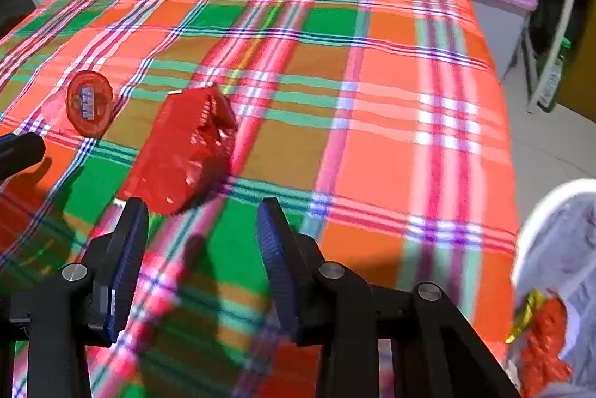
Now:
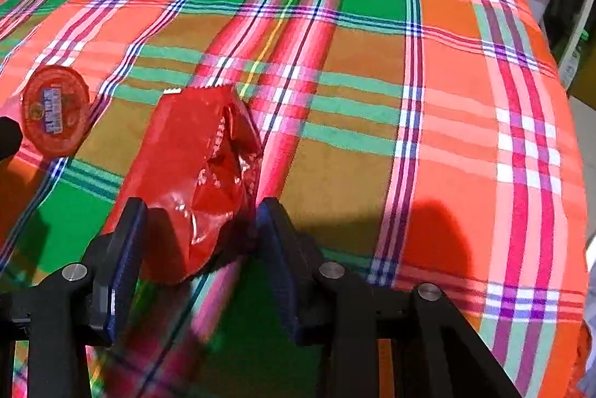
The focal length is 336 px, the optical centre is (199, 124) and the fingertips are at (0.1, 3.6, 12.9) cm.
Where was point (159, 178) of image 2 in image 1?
[163, 150]
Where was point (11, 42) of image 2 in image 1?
[40, 58]
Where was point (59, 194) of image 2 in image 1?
[89, 165]
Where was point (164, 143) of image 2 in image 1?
[168, 126]
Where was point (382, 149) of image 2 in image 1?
[323, 124]
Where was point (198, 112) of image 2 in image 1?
[192, 105]
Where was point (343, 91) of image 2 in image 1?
[297, 87]
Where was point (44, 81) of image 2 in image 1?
[82, 81]
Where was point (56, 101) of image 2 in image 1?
[90, 96]
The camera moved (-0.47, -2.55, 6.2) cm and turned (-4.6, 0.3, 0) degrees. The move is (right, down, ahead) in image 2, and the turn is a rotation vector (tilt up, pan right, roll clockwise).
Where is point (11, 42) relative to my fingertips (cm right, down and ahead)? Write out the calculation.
Match in image 1: (40, 58)
Lens distortion: too large to triangulate
Estimated depth ≈ 27.9 cm
Right of the camera ≈ -18.1 cm
Down from the camera ≈ -7.9 cm
Offset = (right, down, depth) - fingertips = (-18.1, -7.9, 27.9) - (0.1, 3.6, 12.9) = (-18.2, -11.5, 15.0) cm
Between the fingers? no
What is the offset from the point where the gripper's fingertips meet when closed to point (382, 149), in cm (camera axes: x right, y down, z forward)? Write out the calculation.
Match in image 1: (323, 124)
Lens distortion: too large to triangulate
Estimated depth ≈ 12.4 cm
Right of the camera ≈ 7.6 cm
Down from the camera ≈ 1.0 cm
Offset = (right, down, depth) - fingertips = (7.6, 1.0, 12.4) - (0.1, 3.6, 12.9) = (7.5, -2.6, -0.5) cm
Between the fingers? no
